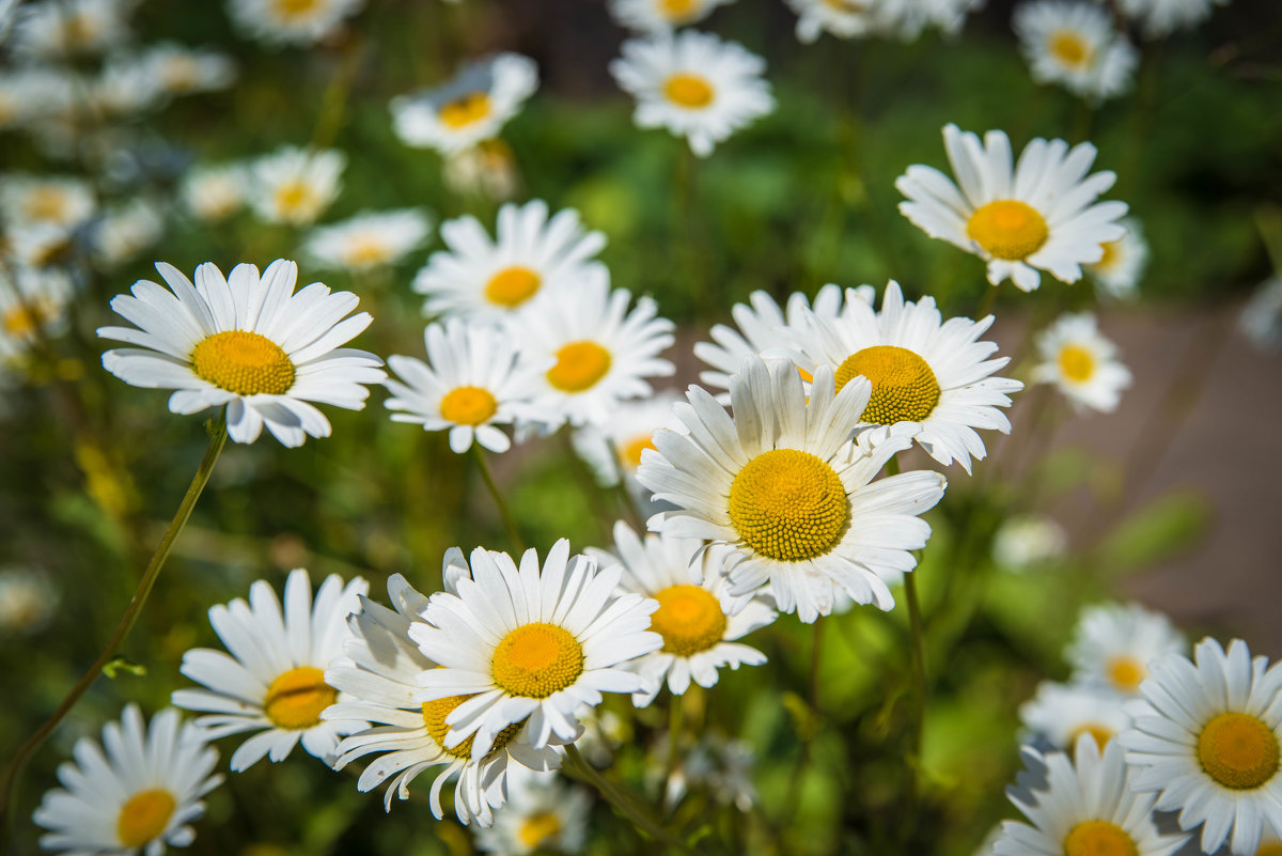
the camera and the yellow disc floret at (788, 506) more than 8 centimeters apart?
Yep
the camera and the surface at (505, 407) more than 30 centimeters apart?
Nope
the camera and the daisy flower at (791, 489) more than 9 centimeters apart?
Yep
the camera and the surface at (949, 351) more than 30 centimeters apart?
Nope
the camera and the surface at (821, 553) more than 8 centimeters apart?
Yep
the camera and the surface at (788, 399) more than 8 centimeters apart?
Yep
